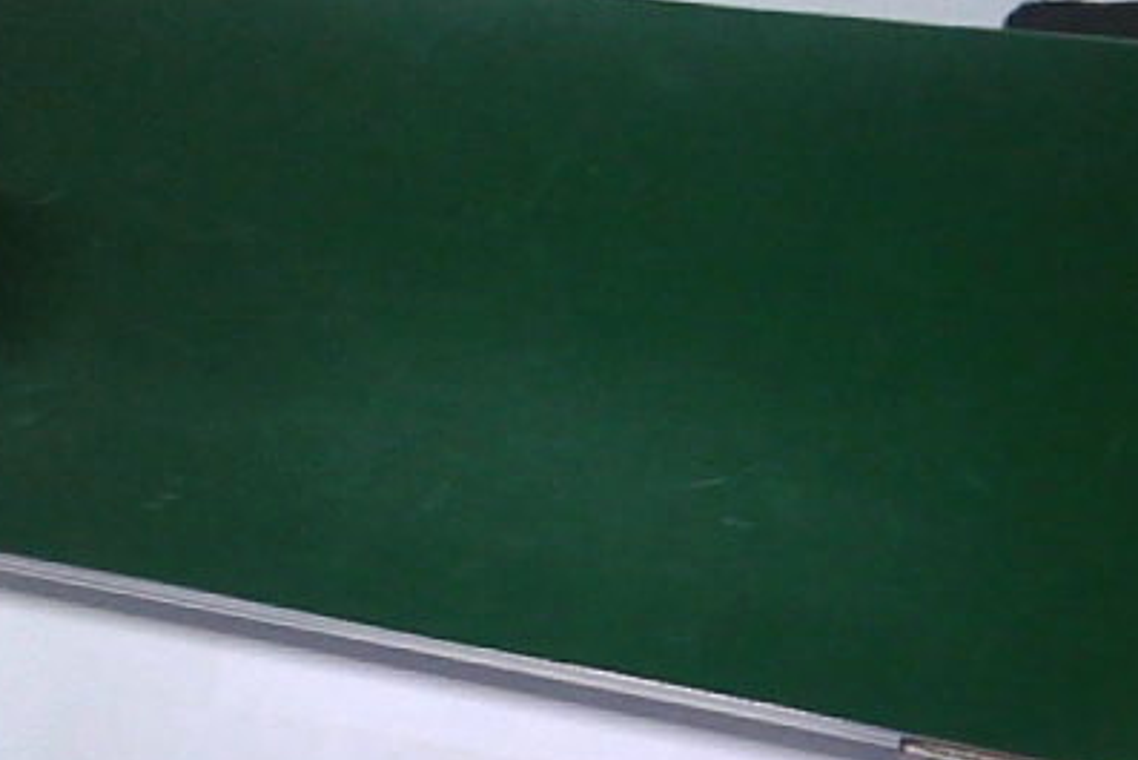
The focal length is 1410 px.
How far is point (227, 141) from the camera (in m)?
0.32
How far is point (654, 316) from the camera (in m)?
0.30
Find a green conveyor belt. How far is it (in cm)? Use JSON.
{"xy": [1067, 400], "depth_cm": 27.9}
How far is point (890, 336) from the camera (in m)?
0.29
